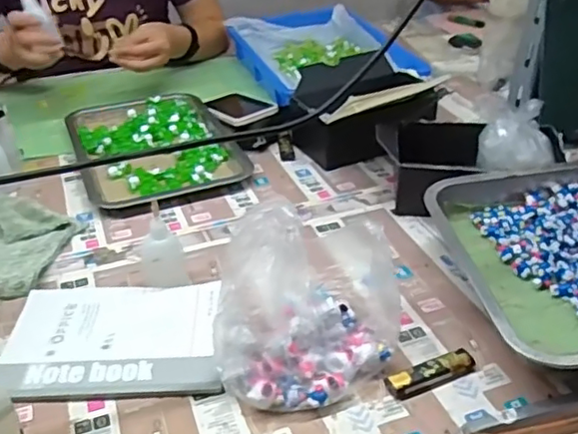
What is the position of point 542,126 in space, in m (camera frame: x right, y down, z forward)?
(0.290, -0.103, 0.708)

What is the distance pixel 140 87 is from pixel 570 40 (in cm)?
65.8

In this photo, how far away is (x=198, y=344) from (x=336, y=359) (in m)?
0.123

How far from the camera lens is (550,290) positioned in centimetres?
56.1

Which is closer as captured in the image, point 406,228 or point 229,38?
point 406,228

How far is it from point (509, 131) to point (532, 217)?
9.5cm

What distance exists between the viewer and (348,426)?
467 millimetres

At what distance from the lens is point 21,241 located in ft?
2.168

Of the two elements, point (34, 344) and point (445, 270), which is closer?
point (34, 344)

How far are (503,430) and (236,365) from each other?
0.208 m

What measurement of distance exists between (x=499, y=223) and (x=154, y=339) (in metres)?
0.365

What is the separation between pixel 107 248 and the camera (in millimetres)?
666

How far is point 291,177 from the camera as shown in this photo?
2.601ft

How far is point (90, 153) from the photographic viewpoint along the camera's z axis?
33.08 inches

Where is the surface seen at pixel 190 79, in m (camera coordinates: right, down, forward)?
(-0.170, -0.236, 1.056)

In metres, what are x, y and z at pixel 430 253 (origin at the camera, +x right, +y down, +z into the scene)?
(0.151, 0.040, 0.652)

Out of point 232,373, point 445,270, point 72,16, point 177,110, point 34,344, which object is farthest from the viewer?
point 72,16

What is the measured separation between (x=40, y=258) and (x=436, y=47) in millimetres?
783

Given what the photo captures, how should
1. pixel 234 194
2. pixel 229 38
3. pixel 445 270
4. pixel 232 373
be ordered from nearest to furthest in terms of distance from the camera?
pixel 232 373 < pixel 445 270 < pixel 234 194 < pixel 229 38

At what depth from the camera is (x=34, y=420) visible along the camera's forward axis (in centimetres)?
47.3

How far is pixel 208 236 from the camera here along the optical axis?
68.4 cm

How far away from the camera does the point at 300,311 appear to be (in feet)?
1.667
